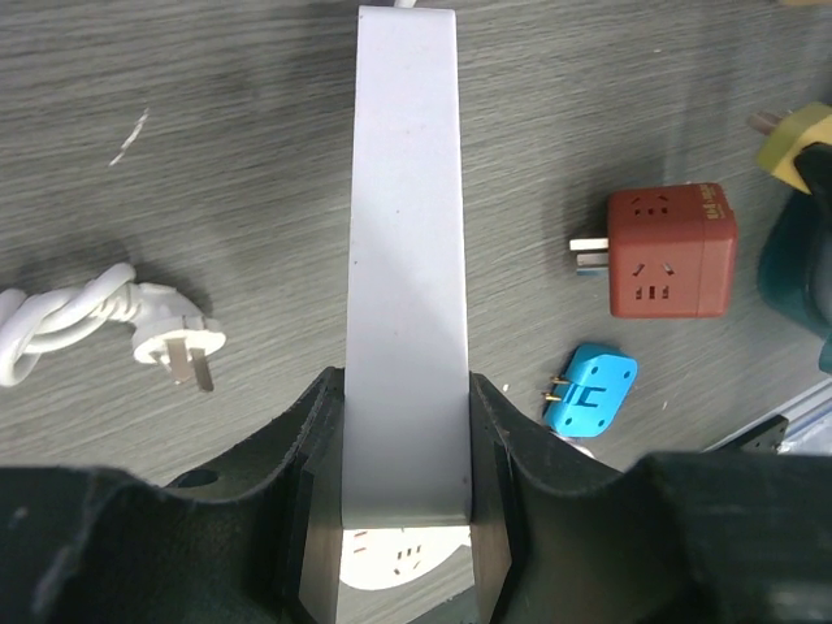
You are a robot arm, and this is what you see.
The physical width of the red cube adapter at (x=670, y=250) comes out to 8.5 cm.
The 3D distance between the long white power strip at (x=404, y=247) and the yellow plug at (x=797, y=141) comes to 22.6 cm.
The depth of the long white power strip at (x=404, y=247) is 13.7 cm.
